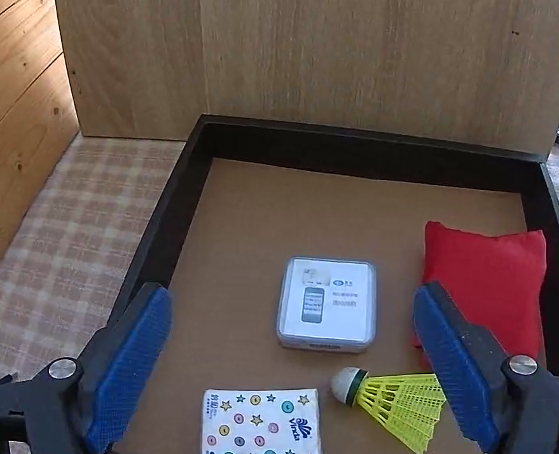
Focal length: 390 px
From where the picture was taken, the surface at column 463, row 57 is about 31 centimeters away.
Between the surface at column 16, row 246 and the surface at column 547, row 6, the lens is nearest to the surface at column 547, row 6.
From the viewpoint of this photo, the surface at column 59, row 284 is 32 centimeters away.
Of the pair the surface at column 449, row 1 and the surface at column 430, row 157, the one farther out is the surface at column 430, row 157.
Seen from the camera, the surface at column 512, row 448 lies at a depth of 5 centimeters.
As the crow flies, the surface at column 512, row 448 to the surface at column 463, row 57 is 35 centimeters.
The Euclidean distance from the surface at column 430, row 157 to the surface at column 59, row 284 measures 37 centimeters.
